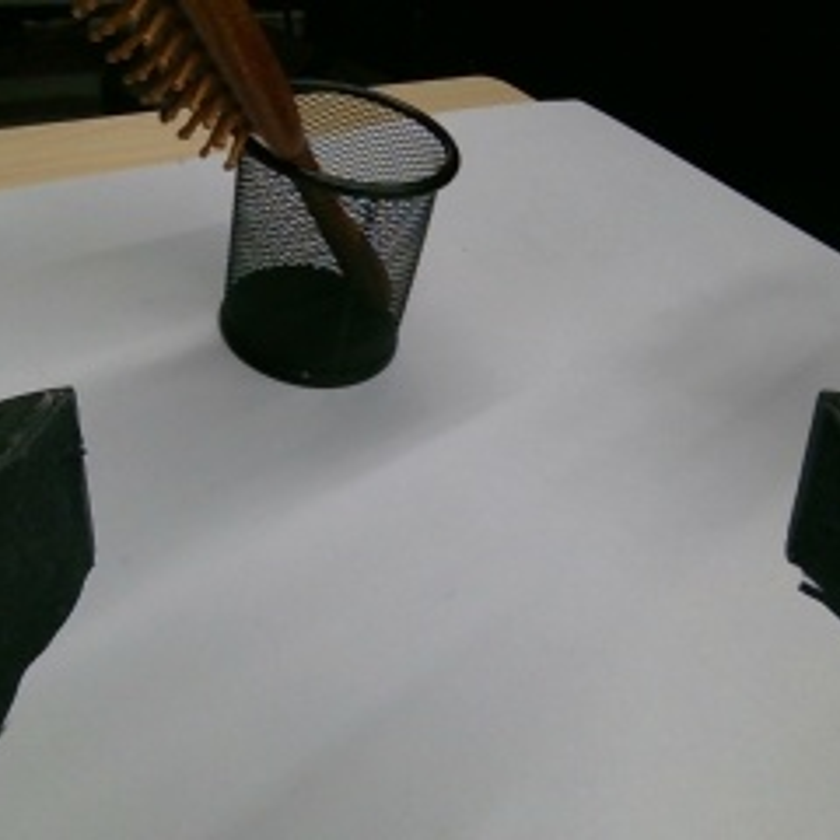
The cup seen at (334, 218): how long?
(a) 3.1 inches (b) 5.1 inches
b
